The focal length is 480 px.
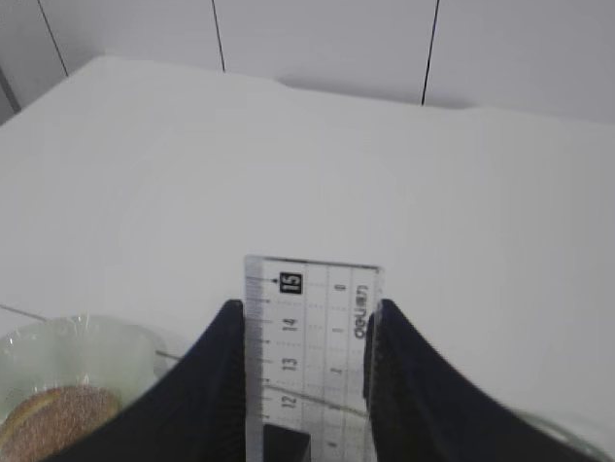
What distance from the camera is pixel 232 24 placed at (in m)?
0.875

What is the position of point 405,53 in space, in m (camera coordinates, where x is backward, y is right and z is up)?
(-0.812, 0.169, 0.304)

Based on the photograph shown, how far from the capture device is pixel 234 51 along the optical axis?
915mm

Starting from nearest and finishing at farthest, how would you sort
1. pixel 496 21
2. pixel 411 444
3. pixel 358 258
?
pixel 411 444, pixel 358 258, pixel 496 21

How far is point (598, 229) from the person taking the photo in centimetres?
62.7

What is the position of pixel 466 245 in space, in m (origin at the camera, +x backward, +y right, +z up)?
(-0.615, 0.205, -0.019)

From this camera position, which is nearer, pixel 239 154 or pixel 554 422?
pixel 554 422

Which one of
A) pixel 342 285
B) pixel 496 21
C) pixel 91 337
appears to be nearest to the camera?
pixel 342 285

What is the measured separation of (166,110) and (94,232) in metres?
0.313

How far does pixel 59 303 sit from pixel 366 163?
46.2cm

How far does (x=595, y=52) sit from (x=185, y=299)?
2.298 ft

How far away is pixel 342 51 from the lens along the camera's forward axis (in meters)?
0.845

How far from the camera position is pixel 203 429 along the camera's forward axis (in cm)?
7.0

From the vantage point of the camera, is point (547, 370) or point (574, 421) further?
point (547, 370)

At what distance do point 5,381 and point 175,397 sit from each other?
489 mm

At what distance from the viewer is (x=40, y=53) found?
1.086m

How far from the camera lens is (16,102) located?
4.055 ft

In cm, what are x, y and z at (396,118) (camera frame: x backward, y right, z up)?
(-83.0, 15.7, 19.8)

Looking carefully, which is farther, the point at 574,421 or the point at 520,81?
the point at 520,81

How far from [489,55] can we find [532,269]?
384 millimetres

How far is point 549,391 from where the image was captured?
47.5 centimetres

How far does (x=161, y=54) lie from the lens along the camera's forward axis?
0.979 metres

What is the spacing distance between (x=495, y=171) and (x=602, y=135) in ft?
0.695
